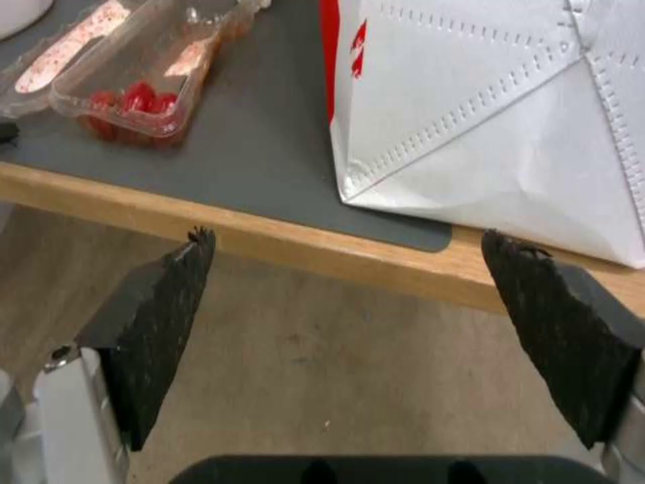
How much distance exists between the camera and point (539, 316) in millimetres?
94

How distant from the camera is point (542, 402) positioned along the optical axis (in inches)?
37.69

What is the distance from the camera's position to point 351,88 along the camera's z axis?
190mm

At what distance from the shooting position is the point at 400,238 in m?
0.22

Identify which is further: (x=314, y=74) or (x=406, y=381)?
(x=406, y=381)

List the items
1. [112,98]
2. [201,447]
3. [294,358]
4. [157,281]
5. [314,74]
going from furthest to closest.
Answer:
[294,358]
[201,447]
[314,74]
[112,98]
[157,281]

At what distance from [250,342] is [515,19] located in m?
0.97

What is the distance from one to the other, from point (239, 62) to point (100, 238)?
1.11m

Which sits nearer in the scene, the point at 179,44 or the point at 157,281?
the point at 157,281

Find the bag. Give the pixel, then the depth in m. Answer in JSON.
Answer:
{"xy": [497, 113], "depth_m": 0.168}

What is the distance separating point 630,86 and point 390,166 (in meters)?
0.11

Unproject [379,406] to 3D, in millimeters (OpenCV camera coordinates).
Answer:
(153, 350, 927)

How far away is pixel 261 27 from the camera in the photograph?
0.38 meters

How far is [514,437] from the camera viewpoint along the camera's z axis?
902 millimetres

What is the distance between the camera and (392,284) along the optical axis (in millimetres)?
224

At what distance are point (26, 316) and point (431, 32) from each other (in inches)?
52.16

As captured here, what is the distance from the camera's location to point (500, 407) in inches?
37.14

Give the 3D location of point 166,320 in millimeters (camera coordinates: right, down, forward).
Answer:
(-43, 16, 88)
